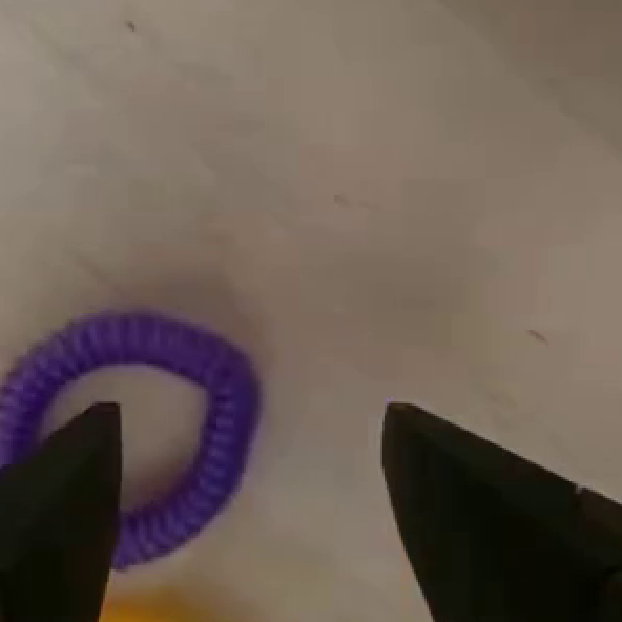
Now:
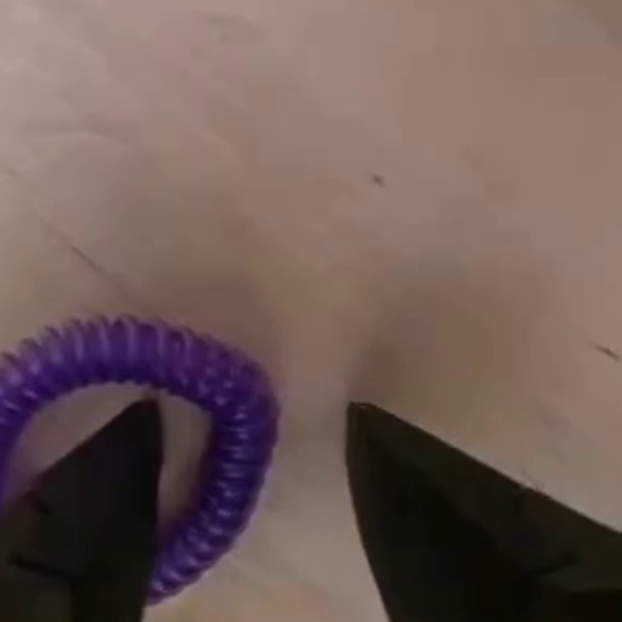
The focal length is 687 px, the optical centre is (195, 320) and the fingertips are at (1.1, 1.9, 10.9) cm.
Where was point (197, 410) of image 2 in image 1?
[192, 388]
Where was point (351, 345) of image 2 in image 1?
[322, 332]
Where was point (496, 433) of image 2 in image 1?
[456, 407]
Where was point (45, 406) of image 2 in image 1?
[67, 383]
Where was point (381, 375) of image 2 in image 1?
[346, 356]
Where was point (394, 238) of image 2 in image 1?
[350, 245]
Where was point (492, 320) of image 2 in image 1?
[436, 310]
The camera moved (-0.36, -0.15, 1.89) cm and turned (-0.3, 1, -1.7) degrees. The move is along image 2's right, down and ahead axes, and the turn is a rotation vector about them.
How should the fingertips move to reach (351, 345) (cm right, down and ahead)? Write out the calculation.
Same point in image 1: (322, 332)
Lens distortion: small
With the camera's turn undone = (322, 332) rotated by (0.3, -1, 1.7) degrees = (309, 332)
Shift in x = 309 − 351 = -42 px
Pixels from centre = 309 − 195 = 114 px
Depth = (focal length × move right − pixels from centre × move ahead) ÷ shift = (687 × (-0.36) − 114 × 1.89) ÷ (-42) = (-247.32 − 215.46) ÷ (-42) = -462.78 ÷ (-42) = 11.0 cm
Right of the camera = (x − centre x) × depth ÷ focal length = (351 − 195) × 11.0 ÷ 687 = 2.5 cm
Down from the camera = (y − centre y) × depth ÷ focal length = (345 − 320) × 11.0 ÷ 687 = 0.4 cm
From the fingertips = (right, down, depth) − fingertips = (2.5, 0.4, 11.0) − (1.1, 1.9, 10.9) = (1.4, -1.5, 0.1) cm
Is that point where the fingertips would close? maybe
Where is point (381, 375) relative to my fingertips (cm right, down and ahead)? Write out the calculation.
Same point in image 1: (346, 356)
Lens distortion: small
With the camera's turn undone = (346, 356) rotated by (0.3, -1, 1.7) degrees = (332, 357)
Shift in x = 332 − 381 = -49 px
Pixels from centre = 332 − 195 = 137 px
Depth = (focal length × move right − pixels from centre × move ahead) ÷ shift = (687 × (-0.36) − 137 × 1.89) ÷ (-49) = (-247.32 − 258.93) ÷ (-49) = -506.25 ÷ (-49) = 10.3 cm
Right of the camera = (x − centre x) × depth ÷ focal length = (381 − 195) × 10.3 ÷ 687 = 2.8 cm
Down from the camera = (y − centre y) × depth ÷ focal length = (375 − 320) × 10.3 ÷ 687 = 0.8 cm
From the fingertips = (right, down, depth) − fingertips = (2.8, 0.8, 10.3) − (1.1, 1.9, 10.9) = (1.7, -1.1, -0.6) cm
Is that point where the fingertips would close? maybe
